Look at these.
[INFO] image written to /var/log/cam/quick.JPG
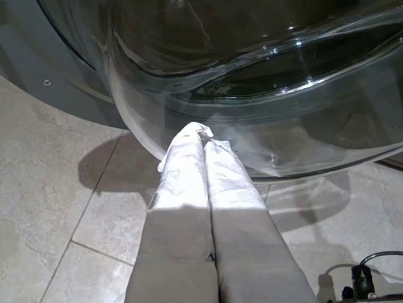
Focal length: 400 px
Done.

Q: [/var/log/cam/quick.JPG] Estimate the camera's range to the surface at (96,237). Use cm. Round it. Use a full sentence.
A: Along the camera's viewing axis, the surface at (96,237) is 76 centimetres out.
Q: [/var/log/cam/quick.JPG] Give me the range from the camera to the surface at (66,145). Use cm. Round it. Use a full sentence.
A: Seen from the camera, the surface at (66,145) lies at a depth of 84 centimetres.
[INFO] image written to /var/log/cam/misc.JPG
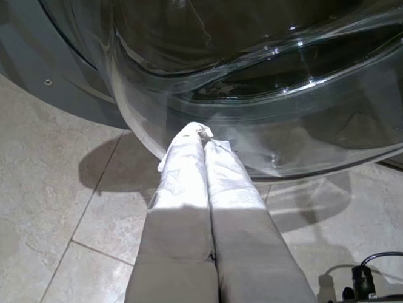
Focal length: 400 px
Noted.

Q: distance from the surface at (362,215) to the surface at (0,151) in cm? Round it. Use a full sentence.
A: The vector from the surface at (362,215) to the surface at (0,151) has a length of 77 centimetres.
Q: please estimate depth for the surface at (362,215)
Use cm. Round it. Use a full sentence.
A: The surface at (362,215) sits 83 centimetres from the camera.
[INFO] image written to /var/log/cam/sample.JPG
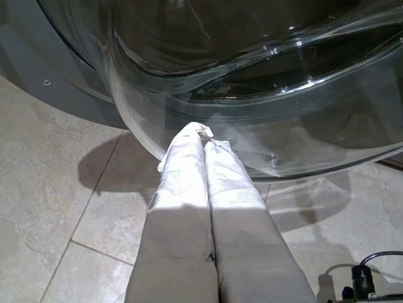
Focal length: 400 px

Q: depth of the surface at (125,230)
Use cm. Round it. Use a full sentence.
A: The z-distance from the camera to the surface at (125,230) is 77 centimetres.
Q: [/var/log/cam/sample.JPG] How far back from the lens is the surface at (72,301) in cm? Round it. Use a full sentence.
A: The z-distance from the camera to the surface at (72,301) is 70 centimetres.
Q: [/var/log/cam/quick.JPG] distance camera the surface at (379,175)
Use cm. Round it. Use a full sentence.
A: The distance between the lens and the surface at (379,175) is 87 centimetres.
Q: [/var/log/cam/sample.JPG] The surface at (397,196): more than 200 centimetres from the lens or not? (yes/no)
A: No.
